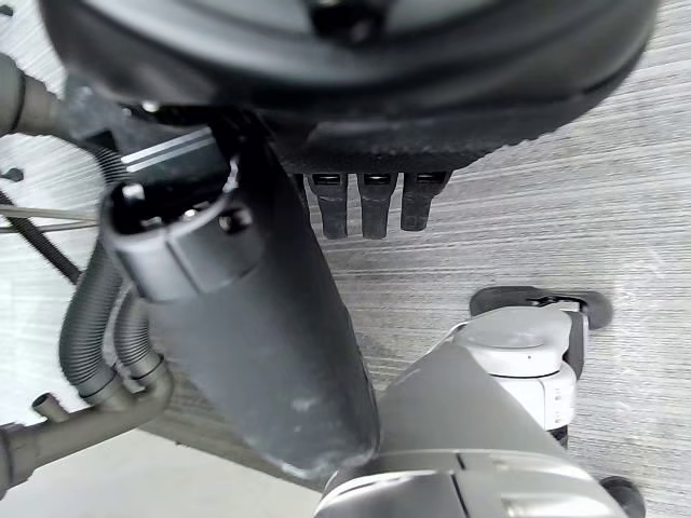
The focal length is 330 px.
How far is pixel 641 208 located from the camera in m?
0.466

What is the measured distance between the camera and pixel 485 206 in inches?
21.62

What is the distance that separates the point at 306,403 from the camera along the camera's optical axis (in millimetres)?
61

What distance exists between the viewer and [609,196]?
0.481 m

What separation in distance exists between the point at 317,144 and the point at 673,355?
0.636 meters

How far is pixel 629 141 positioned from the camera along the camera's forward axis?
0.468 m

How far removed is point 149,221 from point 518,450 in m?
0.120

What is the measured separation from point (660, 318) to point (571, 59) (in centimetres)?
60.4

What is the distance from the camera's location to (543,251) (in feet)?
1.699

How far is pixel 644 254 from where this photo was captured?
1.537 ft

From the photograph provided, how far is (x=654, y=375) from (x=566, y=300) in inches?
6.38

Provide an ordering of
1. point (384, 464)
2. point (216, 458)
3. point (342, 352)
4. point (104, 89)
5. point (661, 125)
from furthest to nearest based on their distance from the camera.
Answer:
point (216, 458) → point (661, 125) → point (384, 464) → point (342, 352) → point (104, 89)

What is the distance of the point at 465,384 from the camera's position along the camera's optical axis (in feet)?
0.482

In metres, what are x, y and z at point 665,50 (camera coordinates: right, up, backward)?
(0.450, 0.307, -0.445)

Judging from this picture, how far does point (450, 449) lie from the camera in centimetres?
10.4

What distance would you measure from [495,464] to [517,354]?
0.609 ft

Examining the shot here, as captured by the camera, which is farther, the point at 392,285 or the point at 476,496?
the point at 392,285

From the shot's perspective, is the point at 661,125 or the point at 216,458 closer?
the point at 661,125

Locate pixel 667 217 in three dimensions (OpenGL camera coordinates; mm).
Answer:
(450, 68, -454)

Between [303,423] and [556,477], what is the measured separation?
8.4cm

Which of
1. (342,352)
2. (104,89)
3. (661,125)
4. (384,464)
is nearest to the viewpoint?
(104,89)

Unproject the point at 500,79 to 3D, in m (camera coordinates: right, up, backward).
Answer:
(0.020, 0.025, -0.043)

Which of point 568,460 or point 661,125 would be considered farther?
point 661,125
